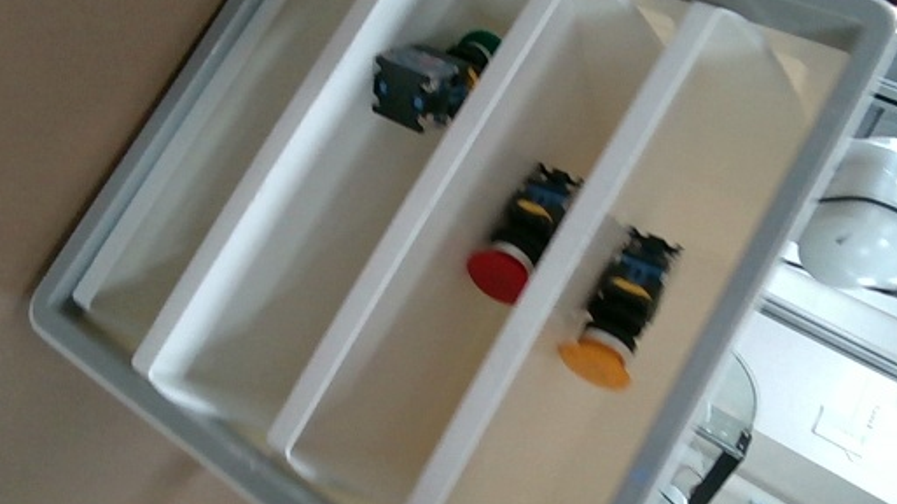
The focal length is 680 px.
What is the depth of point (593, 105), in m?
0.390
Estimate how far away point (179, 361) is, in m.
0.301
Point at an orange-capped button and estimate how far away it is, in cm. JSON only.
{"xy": [611, 322], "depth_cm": 34.9}
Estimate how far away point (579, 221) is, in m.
0.265
